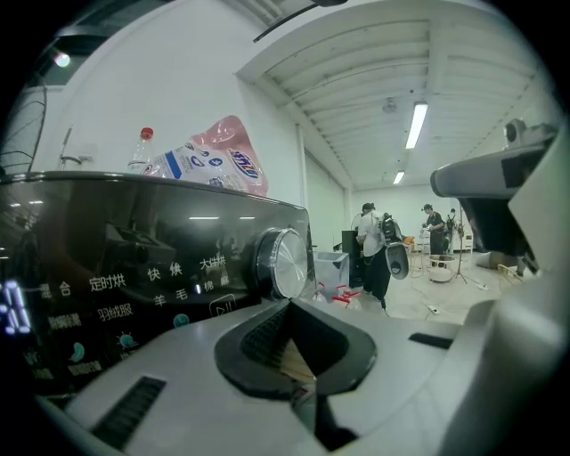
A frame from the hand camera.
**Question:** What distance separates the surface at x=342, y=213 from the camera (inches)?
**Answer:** Approx. 170.2 in.

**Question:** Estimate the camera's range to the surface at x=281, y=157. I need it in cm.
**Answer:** Approx. 141.6 cm.

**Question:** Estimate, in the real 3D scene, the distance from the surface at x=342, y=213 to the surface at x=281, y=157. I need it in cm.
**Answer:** Approx. 350.1 cm.

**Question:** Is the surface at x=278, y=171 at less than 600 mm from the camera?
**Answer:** Nope.

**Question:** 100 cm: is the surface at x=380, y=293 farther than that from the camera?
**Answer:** Yep.

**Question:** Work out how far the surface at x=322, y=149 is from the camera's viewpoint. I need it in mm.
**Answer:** Approx. 2447 mm.

